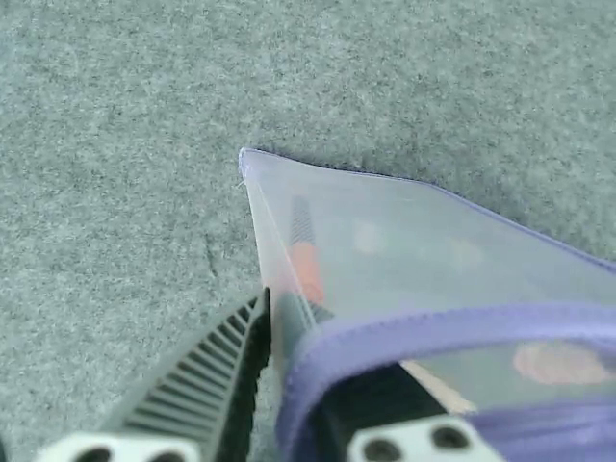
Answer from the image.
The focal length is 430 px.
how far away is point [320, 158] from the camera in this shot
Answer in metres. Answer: 0.297 m
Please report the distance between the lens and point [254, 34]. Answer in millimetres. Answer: 305 mm
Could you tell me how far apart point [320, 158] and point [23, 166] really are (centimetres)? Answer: 19.2 cm
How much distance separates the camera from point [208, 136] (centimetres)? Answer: 29.2 cm
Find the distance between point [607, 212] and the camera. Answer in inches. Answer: 12.2 in
